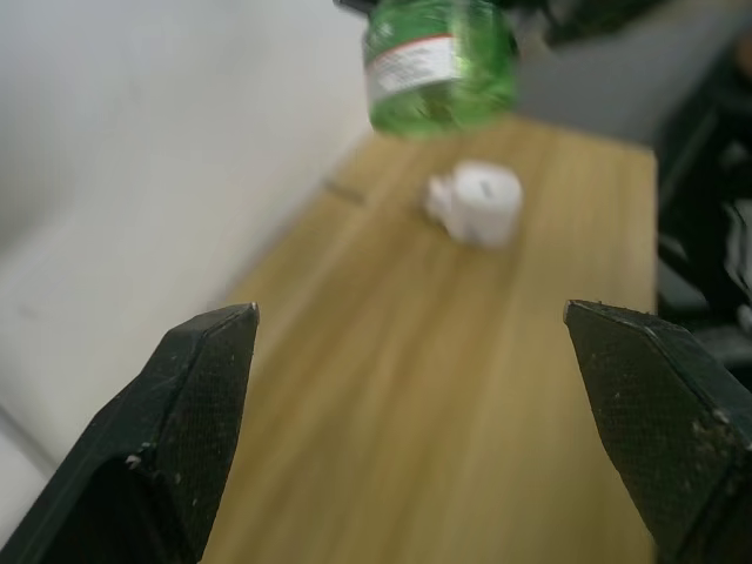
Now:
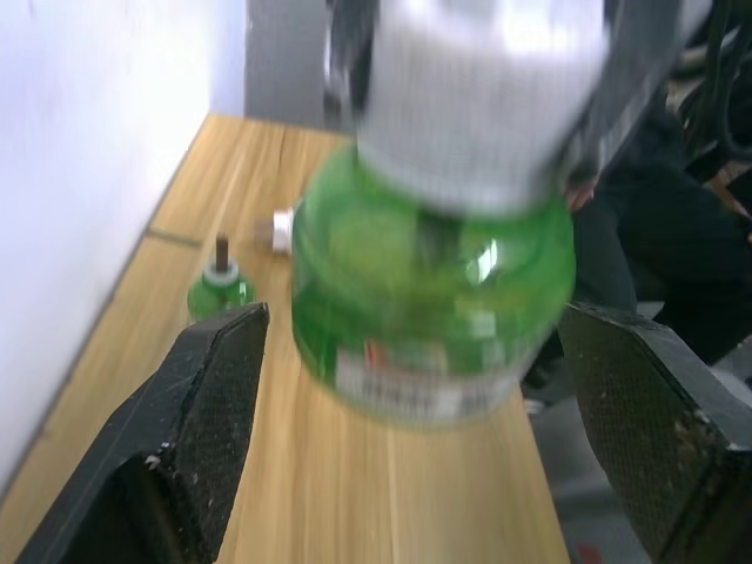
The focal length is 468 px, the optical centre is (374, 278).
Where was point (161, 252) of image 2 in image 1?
[333, 203]
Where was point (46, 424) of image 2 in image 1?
hidden
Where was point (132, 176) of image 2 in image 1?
[322, 135]
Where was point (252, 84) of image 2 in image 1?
hidden
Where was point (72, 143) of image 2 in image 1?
[279, 96]
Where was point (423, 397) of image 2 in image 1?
moved
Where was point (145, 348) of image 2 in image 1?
[301, 275]
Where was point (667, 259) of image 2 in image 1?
out of view
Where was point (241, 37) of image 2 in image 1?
hidden
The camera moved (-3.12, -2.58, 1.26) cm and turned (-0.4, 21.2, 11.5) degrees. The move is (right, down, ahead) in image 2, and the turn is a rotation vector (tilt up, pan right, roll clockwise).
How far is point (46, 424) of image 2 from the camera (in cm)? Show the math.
Same point in image 1: hidden, so can't triangulate
Estimated depth ≈ 25.9 cm
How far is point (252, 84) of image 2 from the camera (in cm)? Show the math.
Same point in image 1: hidden, so can't triangulate
Estimated depth ≈ 72.4 cm
